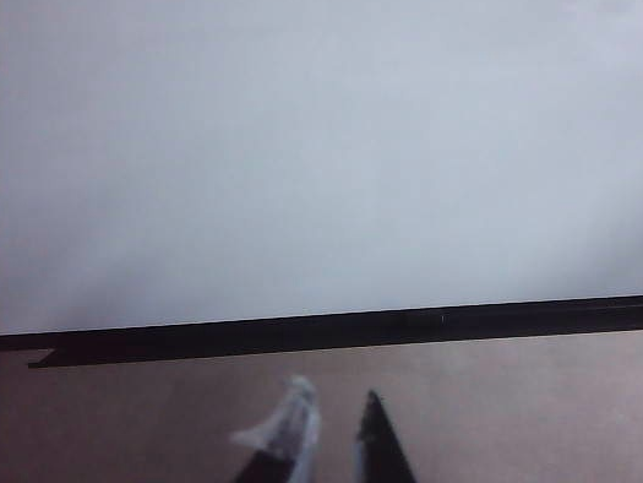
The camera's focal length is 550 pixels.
> The distance from the gripper fingertips to the whiteboard at (357, 115) is what? (Unit: mm) A rough figure will do.
311
